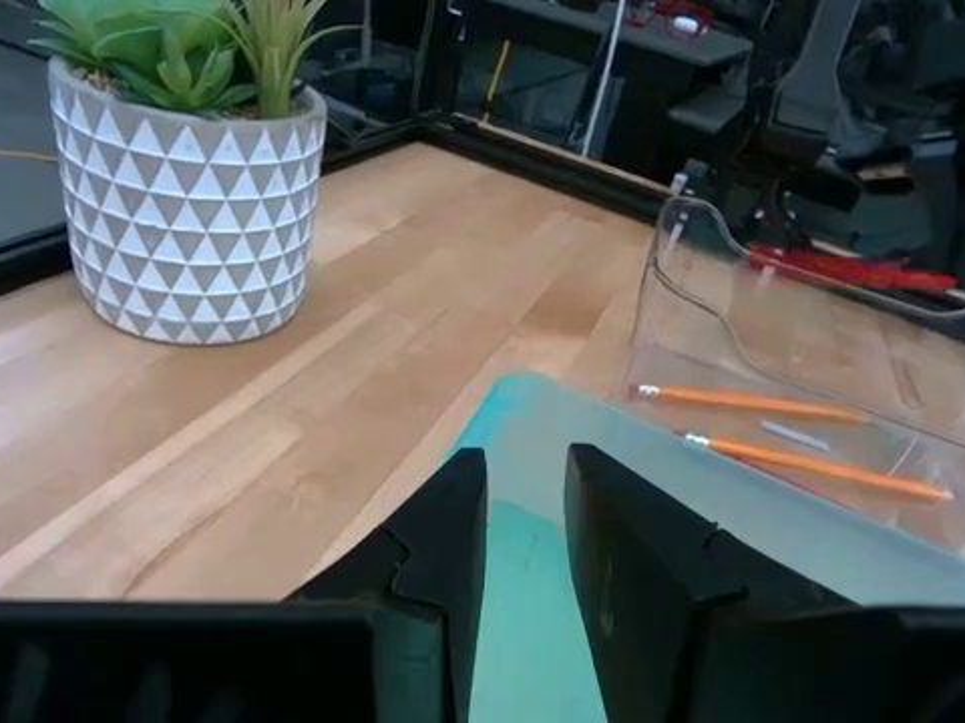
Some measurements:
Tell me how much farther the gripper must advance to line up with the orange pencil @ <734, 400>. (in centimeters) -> About 30.3 cm
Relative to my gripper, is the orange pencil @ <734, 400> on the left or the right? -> Right
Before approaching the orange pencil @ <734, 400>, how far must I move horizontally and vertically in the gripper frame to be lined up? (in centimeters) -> Right 16.8 cm, down 11.3 cm
